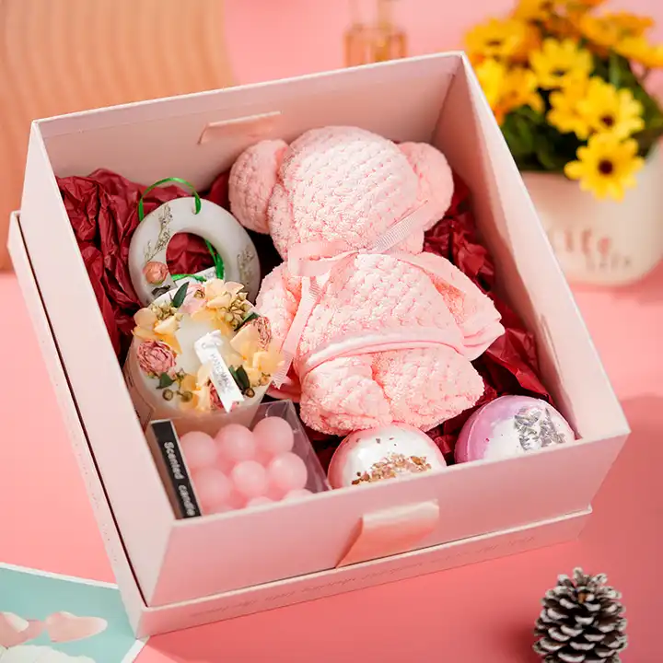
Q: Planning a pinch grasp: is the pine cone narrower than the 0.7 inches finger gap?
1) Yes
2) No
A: 2) No
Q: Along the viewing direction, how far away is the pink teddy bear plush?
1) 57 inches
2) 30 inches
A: 2) 30 inches
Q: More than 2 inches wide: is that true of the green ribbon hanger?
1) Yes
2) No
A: 2) No
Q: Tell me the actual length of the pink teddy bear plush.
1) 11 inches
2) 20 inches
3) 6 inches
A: 3) 6 inches
